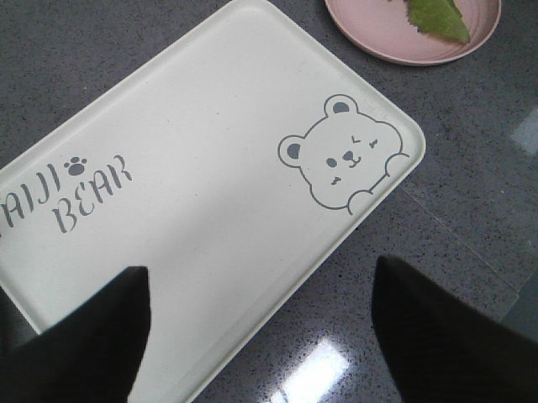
Prompt: Mirror this picture across its horizontal midline: is the leaf now left or right of centre?
Response: right

Prompt: Which way, right or left, is the wrong direction to pan the camera to centre the leaf?
Response: left

